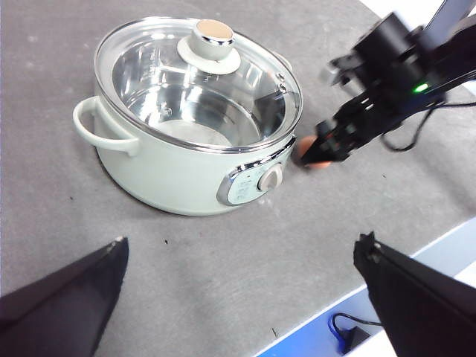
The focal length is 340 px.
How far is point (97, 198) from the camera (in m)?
0.41
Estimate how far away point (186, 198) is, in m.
0.38
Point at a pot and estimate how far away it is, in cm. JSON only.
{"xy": [171, 174], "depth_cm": 35.0}
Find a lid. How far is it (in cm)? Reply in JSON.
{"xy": [149, 82], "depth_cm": 45.0}
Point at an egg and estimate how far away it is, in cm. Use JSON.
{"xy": [304, 146], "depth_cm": 53.0}
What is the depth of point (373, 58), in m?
0.38
